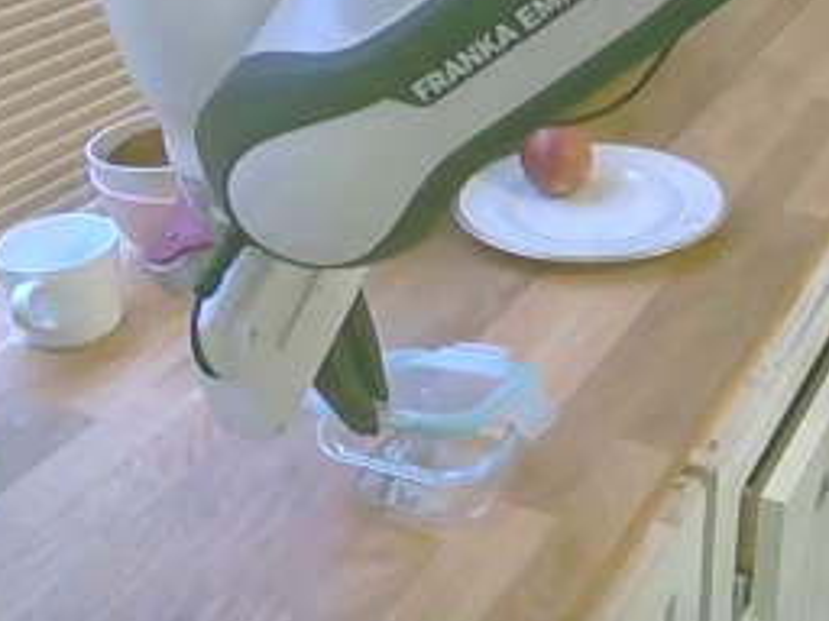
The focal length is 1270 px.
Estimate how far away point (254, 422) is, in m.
0.633
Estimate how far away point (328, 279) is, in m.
0.680
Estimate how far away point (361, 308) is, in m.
0.733
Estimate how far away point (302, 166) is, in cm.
47.1
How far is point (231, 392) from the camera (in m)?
0.624
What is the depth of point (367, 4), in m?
0.507
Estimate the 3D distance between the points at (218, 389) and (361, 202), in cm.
19.1
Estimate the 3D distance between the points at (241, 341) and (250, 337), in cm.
0.6
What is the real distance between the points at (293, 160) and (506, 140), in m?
0.079
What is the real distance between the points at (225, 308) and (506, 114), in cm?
21.7
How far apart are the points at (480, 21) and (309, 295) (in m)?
0.265
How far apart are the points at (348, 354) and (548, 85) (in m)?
0.314
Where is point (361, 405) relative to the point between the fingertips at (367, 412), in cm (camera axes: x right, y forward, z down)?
-0.3, -2.4, -0.7
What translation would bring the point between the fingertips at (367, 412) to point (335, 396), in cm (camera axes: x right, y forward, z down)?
-1.8, -2.5, -1.3
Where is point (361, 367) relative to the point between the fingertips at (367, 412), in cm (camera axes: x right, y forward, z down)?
-0.2, -3.6, -3.1
